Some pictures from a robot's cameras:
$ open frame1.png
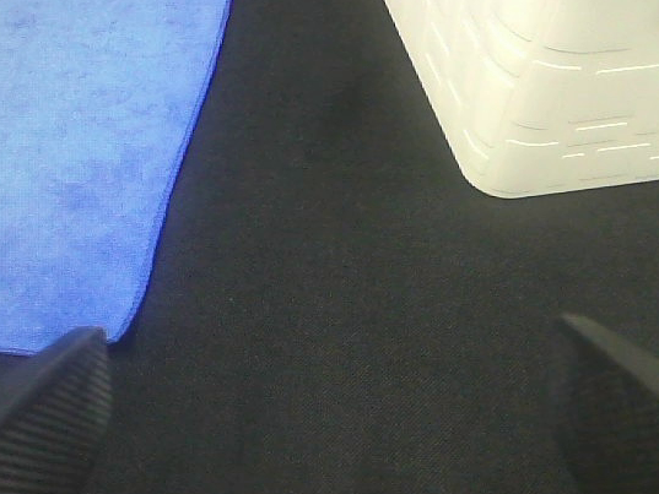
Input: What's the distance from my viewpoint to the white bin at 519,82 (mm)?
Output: roughly 357 mm
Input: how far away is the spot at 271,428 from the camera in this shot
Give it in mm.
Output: roughly 350 mm
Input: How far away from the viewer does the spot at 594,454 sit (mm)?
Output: roughly 106 mm
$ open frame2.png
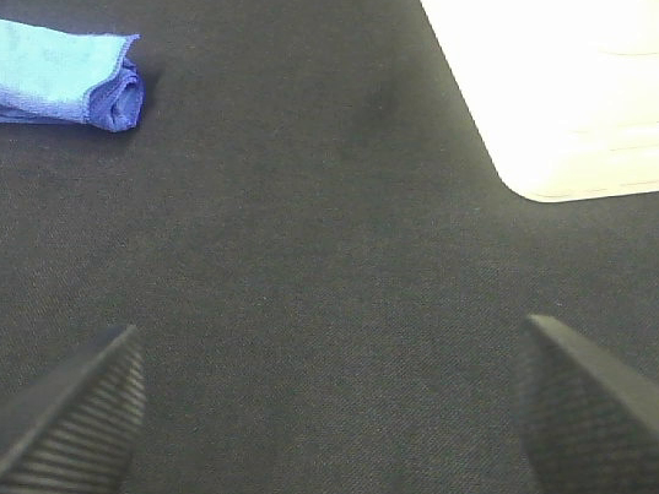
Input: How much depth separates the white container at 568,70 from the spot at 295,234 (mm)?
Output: roughly 82 mm
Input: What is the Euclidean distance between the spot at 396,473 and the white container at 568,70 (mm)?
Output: roughly 241 mm
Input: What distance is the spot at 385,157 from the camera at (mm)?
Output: roughly 468 mm
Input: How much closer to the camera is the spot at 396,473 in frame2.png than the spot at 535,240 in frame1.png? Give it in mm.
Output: 94 mm
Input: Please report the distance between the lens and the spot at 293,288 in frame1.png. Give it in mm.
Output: roughly 401 mm
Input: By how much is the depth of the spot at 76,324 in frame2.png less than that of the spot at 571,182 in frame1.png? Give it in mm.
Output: 60 mm
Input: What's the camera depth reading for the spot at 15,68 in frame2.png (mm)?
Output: roughly 438 mm
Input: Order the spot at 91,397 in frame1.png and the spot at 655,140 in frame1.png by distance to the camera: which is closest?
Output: the spot at 91,397 in frame1.png
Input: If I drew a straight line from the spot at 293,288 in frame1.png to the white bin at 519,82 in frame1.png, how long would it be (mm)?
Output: roughly 188 mm
